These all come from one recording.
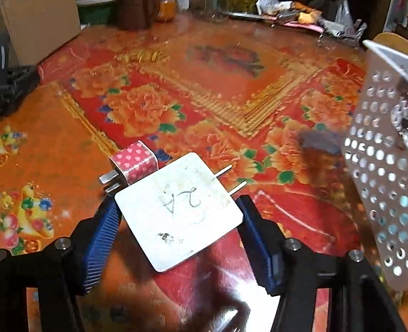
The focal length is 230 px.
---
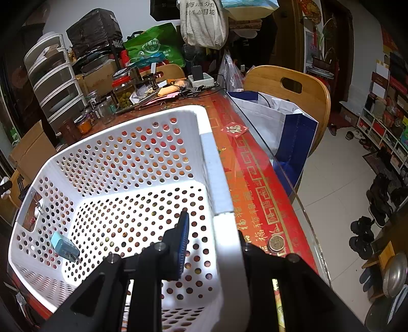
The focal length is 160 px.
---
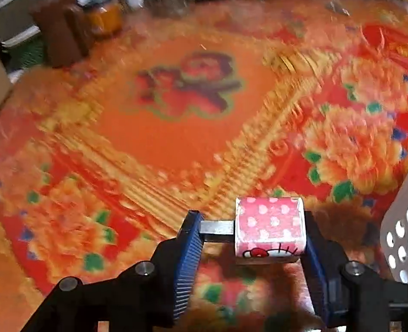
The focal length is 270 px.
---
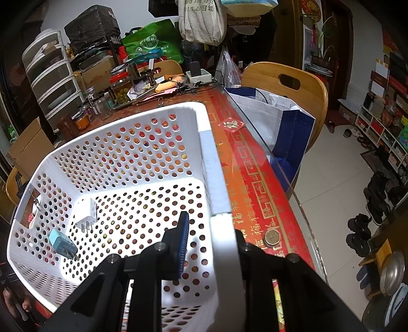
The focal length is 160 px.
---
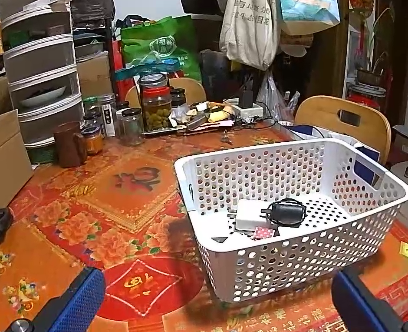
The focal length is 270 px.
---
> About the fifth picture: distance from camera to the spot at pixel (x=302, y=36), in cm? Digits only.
102.0
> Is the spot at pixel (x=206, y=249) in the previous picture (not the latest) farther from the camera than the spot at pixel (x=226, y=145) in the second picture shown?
Nope.
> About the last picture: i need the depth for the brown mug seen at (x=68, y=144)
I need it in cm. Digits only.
68.4
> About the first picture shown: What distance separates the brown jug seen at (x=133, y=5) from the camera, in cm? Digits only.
38.6
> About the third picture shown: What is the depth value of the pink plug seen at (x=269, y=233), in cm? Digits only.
9.8
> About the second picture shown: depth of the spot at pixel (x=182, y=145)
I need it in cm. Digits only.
20.0
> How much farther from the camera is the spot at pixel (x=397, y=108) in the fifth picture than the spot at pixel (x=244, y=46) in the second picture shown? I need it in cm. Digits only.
192.5
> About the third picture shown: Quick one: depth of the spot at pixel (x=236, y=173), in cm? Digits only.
19.8
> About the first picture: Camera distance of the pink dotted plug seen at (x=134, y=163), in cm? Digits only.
16.4
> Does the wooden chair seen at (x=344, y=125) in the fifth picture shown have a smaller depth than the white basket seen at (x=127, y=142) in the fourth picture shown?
Nope.
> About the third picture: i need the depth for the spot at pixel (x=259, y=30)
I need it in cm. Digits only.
32.9
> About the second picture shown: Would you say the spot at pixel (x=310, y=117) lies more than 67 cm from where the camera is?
Nope.
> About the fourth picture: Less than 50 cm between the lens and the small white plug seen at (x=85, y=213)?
Yep.
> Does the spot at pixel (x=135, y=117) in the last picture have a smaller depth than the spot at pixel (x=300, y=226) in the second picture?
Nope.
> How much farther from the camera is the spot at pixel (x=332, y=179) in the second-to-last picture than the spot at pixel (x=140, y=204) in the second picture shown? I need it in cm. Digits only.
78.2
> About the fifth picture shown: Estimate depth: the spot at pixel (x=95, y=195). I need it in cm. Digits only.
57.6
